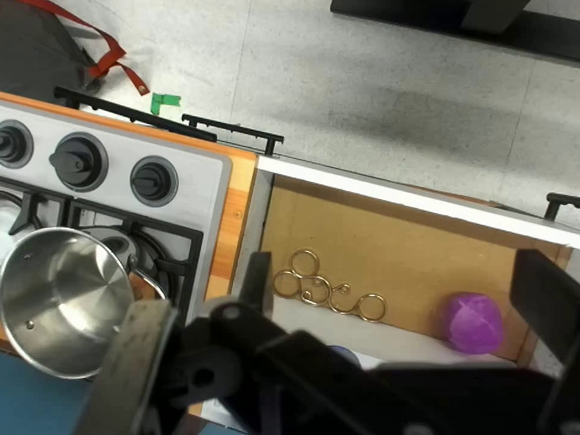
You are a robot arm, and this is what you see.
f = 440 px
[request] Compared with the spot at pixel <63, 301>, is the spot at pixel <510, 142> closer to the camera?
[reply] No
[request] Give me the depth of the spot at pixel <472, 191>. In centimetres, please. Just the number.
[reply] 92.1
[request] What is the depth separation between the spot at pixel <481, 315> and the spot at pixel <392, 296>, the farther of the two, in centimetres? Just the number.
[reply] 7.1
